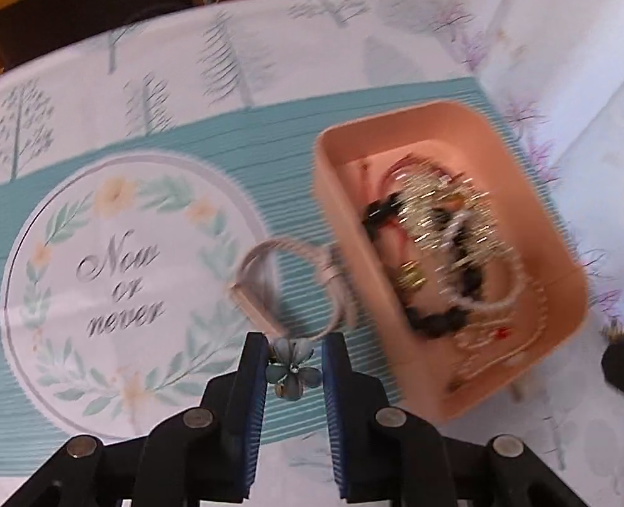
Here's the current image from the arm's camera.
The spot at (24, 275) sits 22.0 cm from the camera.
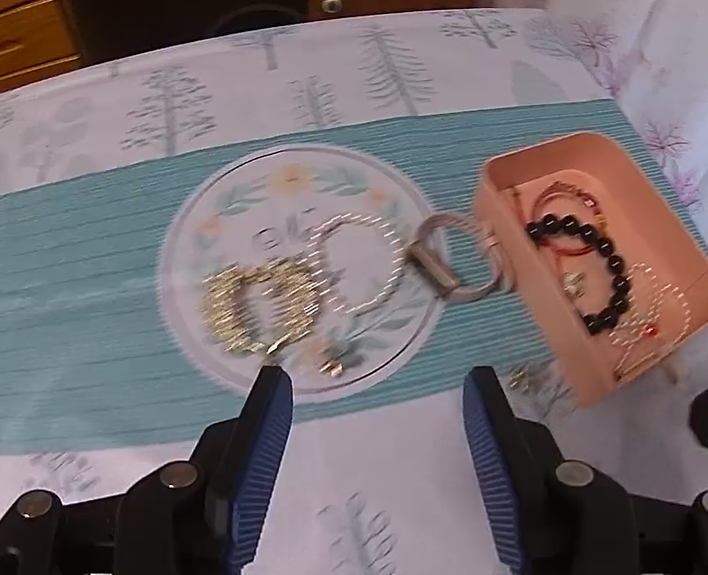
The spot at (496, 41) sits 46.7 cm from the camera.
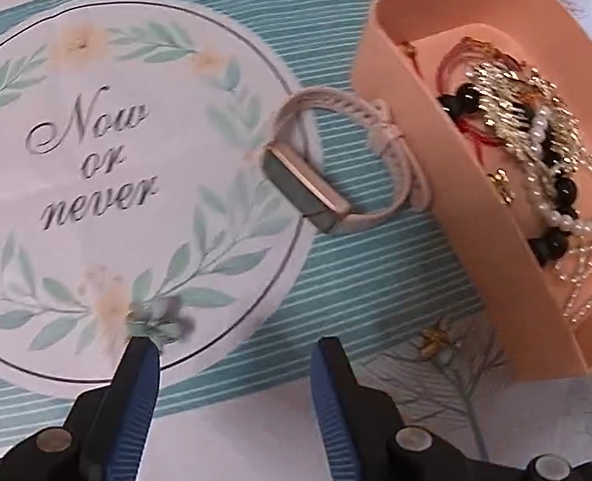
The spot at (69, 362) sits 17.0 cm from the camera.
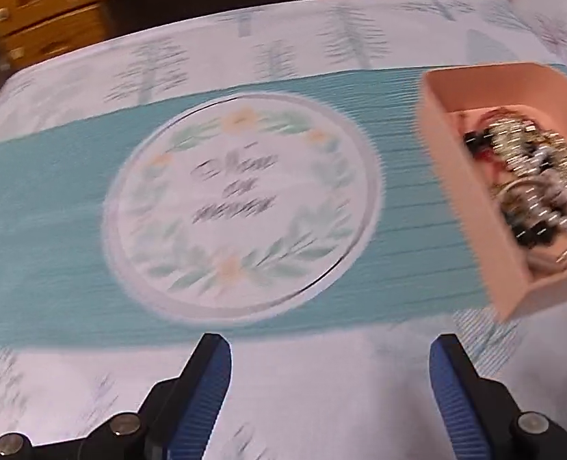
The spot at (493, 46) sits 36.0 cm from the camera.
